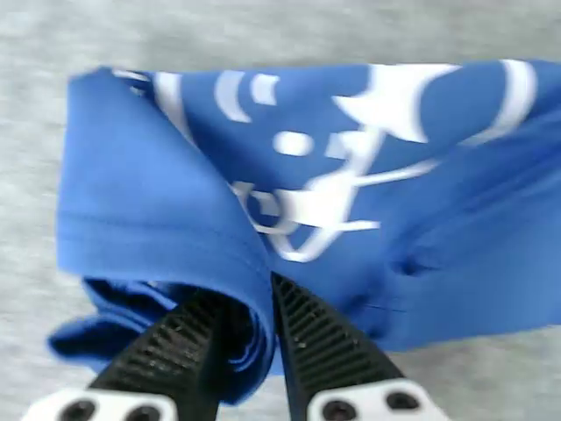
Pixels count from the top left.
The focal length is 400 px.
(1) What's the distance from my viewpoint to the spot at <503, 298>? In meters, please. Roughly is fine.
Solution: 0.17 meters.
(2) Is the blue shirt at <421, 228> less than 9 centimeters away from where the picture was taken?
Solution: No.
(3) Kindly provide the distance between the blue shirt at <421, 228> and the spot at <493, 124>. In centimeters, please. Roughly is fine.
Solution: 5 centimeters.
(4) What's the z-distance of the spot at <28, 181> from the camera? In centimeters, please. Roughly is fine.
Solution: 17 centimeters.
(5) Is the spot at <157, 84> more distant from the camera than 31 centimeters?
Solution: No.
